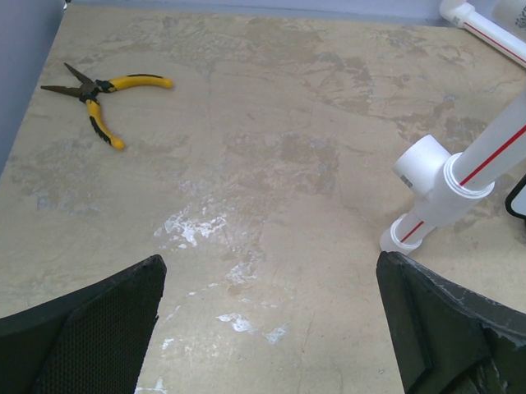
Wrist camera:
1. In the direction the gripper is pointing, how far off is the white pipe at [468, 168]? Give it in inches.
around 2.8 inches
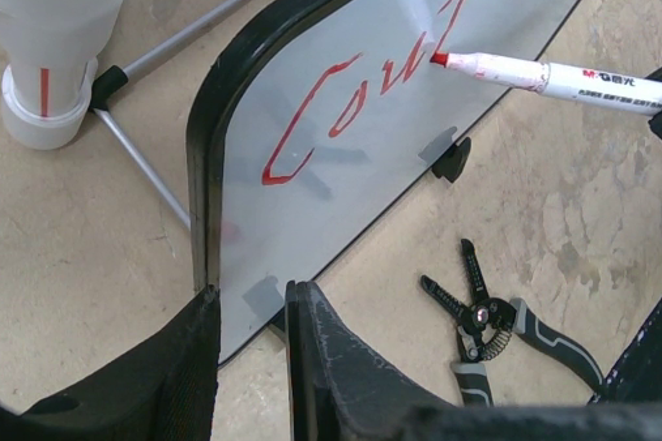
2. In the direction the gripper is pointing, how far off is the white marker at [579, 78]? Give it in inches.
around 2.0 inches
